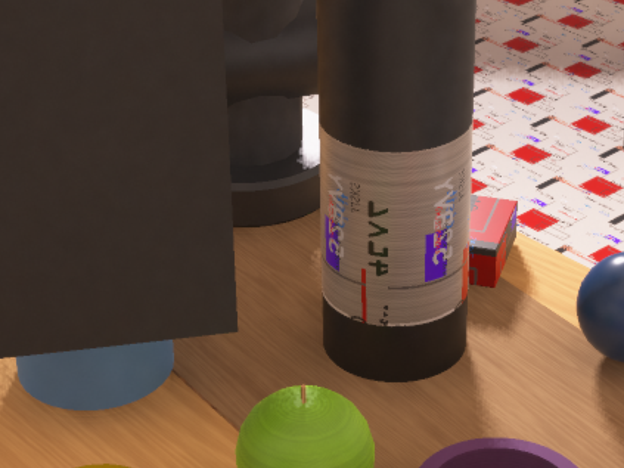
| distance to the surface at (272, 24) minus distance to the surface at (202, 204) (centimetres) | 24.0 |
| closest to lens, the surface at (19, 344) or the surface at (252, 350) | surface at (19, 344) |
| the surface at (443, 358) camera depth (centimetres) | 104.9 |
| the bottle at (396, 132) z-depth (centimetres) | 96.0 |
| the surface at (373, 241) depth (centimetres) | 99.9 |
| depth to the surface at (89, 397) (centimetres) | 102.3 |
